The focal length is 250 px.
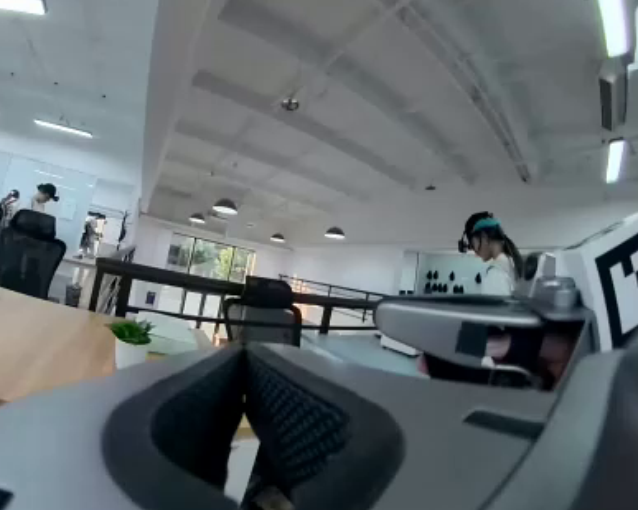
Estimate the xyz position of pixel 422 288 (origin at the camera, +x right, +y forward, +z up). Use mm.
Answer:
(3007, 7465, -969)

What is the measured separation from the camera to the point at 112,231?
4161mm

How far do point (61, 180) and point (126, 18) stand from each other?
3821 mm

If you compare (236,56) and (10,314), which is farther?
(236,56)

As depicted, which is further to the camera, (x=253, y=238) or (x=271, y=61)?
(x=253, y=238)

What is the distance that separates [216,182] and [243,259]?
2216 mm

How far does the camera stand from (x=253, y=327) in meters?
1.303

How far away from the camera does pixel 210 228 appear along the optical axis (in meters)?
6.016

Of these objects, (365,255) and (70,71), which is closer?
(70,71)

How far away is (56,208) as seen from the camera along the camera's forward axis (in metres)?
3.137

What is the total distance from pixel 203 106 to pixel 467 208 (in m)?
6.126

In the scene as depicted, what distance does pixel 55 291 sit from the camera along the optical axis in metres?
2.406

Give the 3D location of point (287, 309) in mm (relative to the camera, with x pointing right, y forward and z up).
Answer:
(-178, 1503, -329)

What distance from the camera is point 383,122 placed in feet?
12.663

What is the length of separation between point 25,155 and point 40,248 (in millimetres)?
4714

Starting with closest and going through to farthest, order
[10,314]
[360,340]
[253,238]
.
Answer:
[10,314], [360,340], [253,238]

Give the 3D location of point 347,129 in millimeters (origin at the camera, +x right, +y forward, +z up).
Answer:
(588, 4191, 2176)

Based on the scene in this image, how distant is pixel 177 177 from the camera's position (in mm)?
5439

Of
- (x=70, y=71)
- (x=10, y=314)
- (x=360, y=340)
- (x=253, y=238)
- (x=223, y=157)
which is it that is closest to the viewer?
(x=10, y=314)

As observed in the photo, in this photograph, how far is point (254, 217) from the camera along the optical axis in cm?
673.2

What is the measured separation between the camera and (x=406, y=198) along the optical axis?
6582 mm

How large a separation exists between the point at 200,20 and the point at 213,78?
278.9cm

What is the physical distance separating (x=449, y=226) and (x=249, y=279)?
19.523 feet
